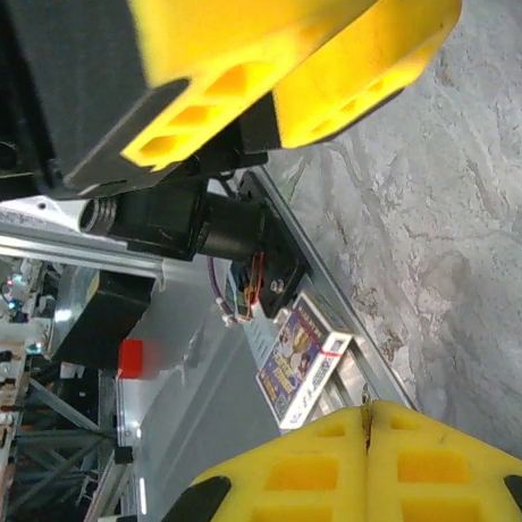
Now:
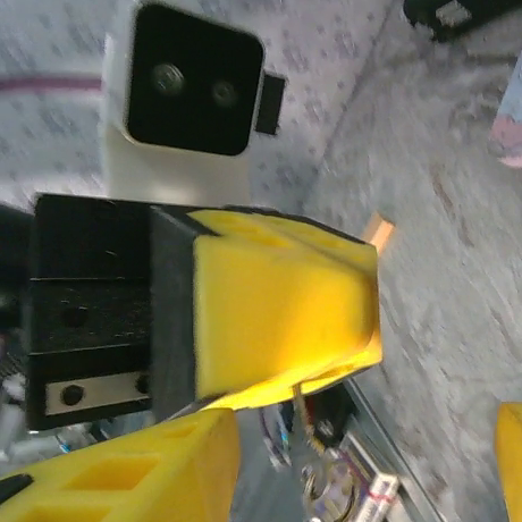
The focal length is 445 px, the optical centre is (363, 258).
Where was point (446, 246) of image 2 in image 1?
[420, 86]
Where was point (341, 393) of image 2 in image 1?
[294, 252]
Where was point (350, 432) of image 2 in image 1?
[303, 292]
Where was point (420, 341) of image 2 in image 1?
[383, 195]
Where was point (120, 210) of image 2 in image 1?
moved
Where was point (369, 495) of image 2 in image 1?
[321, 352]
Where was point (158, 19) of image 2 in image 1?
moved
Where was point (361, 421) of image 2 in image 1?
[315, 281]
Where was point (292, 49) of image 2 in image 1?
out of view
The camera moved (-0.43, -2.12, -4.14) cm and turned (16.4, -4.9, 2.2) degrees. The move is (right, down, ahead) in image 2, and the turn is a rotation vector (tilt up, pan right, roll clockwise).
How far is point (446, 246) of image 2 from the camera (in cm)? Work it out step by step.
In image 1: (420, 86)
Lens distortion: small
With the camera's turn undone = (420, 86) rotated by (-16.4, 4.9, -2.2) degrees = (450, 217)
Parallax in y = 217 - 246 = -29 px
Pixels from centre = 217 - 258 = -41 px
Depth = (focal length · move down - pixels from centre · move ahead) / parallax = (445 · (-2.12) - (-41) · (-4.14)) / (-29) = (-943.4 - 169.74) / (-29) = -1113.14 / (-29) = 38.4 cm
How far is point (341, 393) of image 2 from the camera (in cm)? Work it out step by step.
In image 1: (294, 252)
Lens distortion: small
With the camera's turn undone = (294, 252) rotated by (-16.4, 4.9, -2.2) degrees = (333, 384)
Parallax in y = 384 - 393 = -9 px, too small to triangulate
Depth by eye ≈ 43.6 cm
